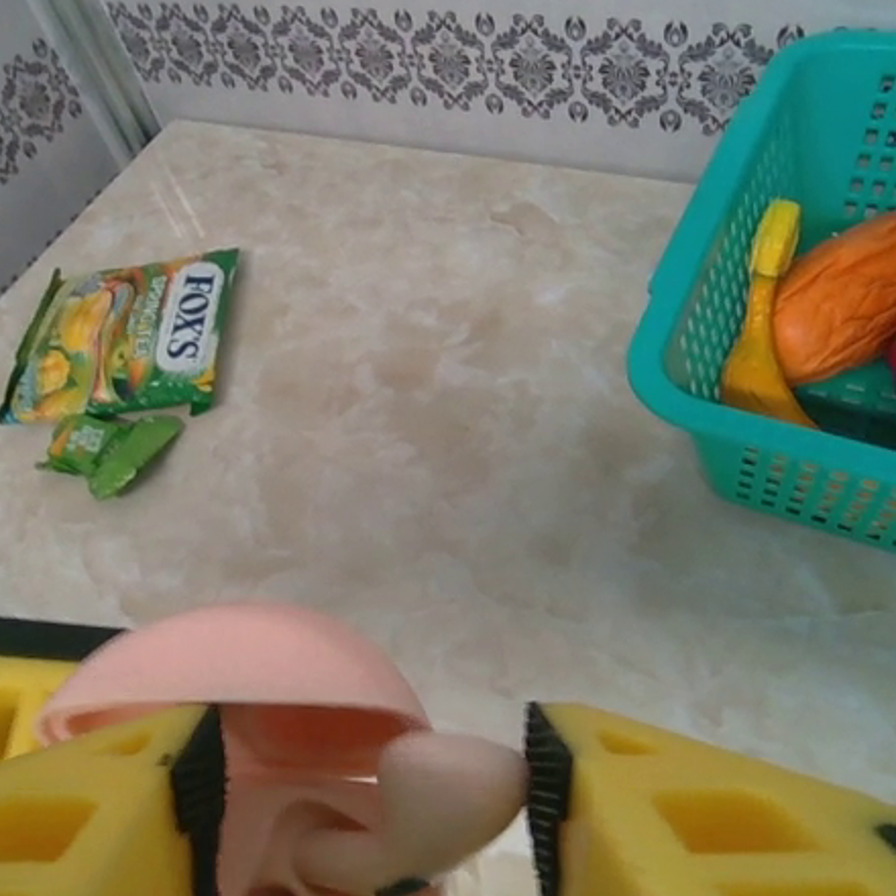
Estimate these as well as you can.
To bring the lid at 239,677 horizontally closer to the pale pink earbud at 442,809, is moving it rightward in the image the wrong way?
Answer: no
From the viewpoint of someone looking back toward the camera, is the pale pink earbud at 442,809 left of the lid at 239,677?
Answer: yes
